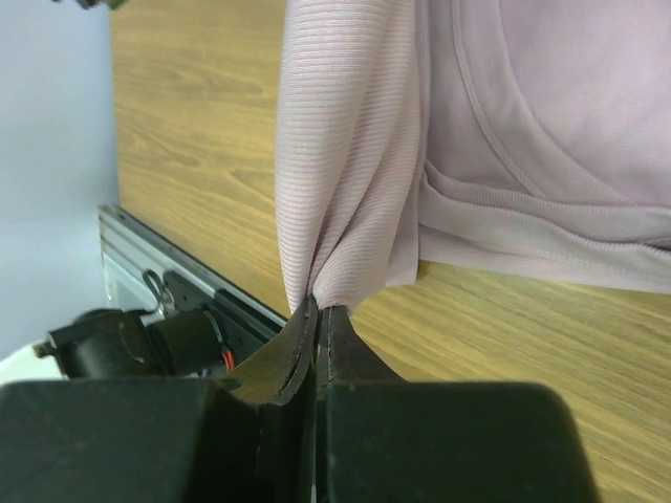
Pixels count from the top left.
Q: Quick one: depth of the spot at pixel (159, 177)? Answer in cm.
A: 45.6 centimeters, roughly.
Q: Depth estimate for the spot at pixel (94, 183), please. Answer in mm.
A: The camera is 561 millimeters from the spot at pixel (94, 183).
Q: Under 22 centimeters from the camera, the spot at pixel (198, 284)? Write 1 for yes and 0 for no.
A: 0
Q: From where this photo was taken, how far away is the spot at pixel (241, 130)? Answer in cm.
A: Depth: 34.4 centimeters.
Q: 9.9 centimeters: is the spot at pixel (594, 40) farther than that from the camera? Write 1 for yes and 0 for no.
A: 1
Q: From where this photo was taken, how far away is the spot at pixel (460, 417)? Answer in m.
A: Its depth is about 0.032 meters.
